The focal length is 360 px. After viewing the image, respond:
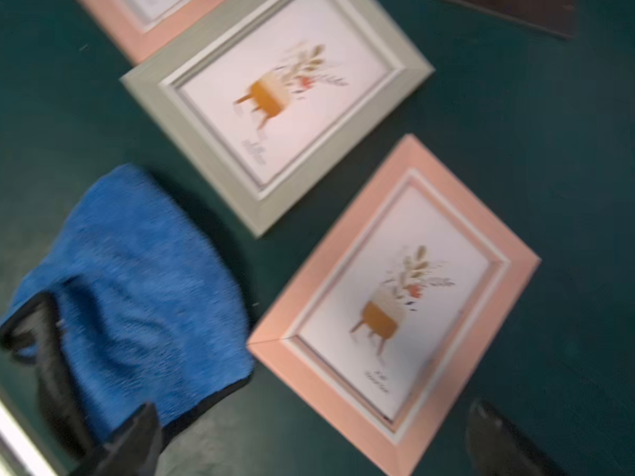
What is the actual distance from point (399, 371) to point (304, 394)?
0.08m

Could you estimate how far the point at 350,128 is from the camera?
298 millimetres

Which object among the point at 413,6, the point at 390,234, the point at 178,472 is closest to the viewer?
the point at 178,472

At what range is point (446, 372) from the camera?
28.6 centimetres

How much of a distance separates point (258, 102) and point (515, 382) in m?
0.30

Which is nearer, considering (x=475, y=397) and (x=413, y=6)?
(x=475, y=397)

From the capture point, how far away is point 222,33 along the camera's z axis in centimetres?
28.0

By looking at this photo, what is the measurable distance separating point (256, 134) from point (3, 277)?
0.659 feet

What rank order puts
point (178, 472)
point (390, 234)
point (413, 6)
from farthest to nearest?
point (413, 6), point (390, 234), point (178, 472)

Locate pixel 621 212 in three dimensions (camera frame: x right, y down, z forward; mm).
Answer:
(294, -23, 356)

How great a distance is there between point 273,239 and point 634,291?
1.124ft

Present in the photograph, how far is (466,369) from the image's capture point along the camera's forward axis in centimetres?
29.0

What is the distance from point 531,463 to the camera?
0.242 ft

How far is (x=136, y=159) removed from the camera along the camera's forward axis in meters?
0.26

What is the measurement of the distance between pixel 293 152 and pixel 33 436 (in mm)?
257

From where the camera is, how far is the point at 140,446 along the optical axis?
0.267 feet

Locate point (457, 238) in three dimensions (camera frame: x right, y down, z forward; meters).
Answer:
(0.118, 0.000, 0.306)

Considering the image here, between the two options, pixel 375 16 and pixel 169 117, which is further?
pixel 375 16

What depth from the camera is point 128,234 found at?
0.22 meters

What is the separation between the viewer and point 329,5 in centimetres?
30.7

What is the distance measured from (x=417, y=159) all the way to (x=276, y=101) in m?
0.13

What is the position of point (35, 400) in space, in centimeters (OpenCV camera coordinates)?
(-18.8, 10.1, 22.8)
